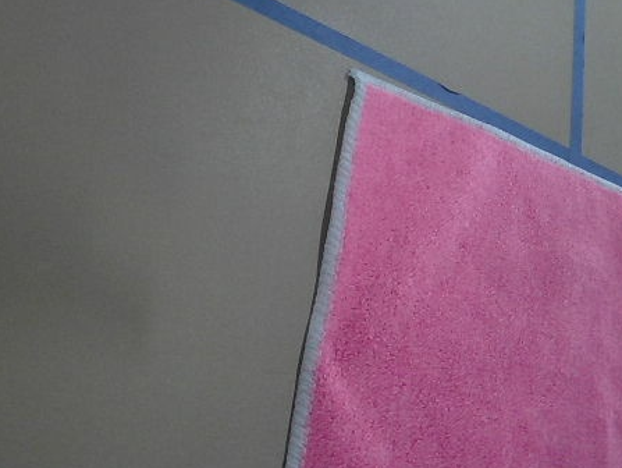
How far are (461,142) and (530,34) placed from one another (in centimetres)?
9.8

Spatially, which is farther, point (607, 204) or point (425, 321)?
point (607, 204)

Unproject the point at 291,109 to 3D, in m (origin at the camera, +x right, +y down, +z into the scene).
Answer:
(-0.009, -0.056, 0.287)

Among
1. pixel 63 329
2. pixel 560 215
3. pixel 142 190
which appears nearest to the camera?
pixel 63 329

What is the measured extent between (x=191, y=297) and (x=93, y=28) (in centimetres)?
11.2

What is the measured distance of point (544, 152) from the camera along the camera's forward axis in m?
0.364

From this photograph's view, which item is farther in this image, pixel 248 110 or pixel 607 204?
pixel 607 204

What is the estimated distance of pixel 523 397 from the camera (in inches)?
12.84

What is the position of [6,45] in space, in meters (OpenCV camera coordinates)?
(-0.111, -0.069, 0.229)

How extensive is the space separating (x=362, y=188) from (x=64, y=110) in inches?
5.28

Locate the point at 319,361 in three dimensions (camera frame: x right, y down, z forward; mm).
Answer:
(3, 54, 274)

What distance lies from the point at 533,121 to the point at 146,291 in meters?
0.240

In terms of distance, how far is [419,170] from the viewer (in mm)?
317

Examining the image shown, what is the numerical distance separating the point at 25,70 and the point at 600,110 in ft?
1.072

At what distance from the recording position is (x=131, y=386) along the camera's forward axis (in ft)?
0.773

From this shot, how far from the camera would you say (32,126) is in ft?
0.755

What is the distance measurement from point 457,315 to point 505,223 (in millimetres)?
60

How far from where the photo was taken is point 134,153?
0.813ft

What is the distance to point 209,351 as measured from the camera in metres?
0.252

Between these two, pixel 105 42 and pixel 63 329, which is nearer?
pixel 63 329

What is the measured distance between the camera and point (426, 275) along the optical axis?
308mm

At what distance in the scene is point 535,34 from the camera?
1.242 feet

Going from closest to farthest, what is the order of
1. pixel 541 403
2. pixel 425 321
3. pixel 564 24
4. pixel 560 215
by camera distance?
pixel 425 321 → pixel 541 403 → pixel 560 215 → pixel 564 24
